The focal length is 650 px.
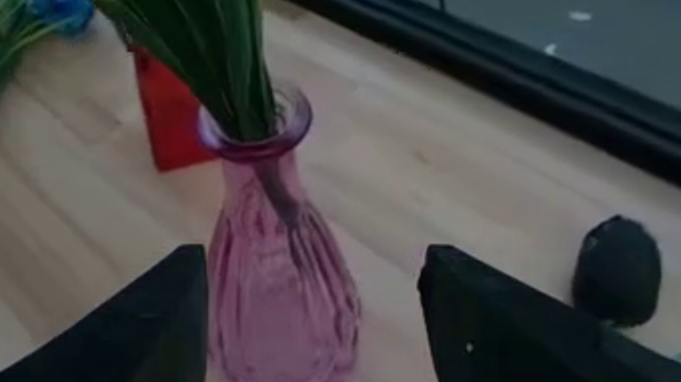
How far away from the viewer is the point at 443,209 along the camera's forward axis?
0.342m

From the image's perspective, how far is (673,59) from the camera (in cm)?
163.0

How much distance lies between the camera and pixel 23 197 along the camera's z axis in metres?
0.345

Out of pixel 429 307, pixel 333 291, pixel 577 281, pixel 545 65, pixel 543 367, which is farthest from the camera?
pixel 545 65

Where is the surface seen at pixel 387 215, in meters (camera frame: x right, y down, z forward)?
(0.023, 0.012, 0.339)

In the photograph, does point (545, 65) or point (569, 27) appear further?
point (569, 27)

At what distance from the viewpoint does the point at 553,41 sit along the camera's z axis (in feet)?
5.514

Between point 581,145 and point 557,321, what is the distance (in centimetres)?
30.9

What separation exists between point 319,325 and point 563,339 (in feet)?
0.596

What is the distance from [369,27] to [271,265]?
0.790 ft

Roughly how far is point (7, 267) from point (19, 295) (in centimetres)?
2.0

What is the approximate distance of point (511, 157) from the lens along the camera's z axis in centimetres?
36.3

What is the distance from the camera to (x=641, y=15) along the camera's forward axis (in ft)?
5.672

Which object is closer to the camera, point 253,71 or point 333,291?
point 253,71

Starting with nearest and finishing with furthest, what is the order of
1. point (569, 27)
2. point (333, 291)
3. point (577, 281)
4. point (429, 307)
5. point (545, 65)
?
point (429, 307) → point (333, 291) → point (577, 281) → point (545, 65) → point (569, 27)

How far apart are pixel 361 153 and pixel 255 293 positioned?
0.493 feet

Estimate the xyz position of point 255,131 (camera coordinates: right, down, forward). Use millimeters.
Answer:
(-24, -17, 178)

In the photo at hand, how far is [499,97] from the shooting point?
15.28 inches

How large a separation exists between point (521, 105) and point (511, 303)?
314mm

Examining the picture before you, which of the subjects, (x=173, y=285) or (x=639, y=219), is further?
(x=639, y=219)

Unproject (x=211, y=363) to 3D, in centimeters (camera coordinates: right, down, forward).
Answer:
(-5.8, 7.6, 28.7)

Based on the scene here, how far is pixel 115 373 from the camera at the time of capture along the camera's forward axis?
0.062 m

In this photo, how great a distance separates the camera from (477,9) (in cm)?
176.1
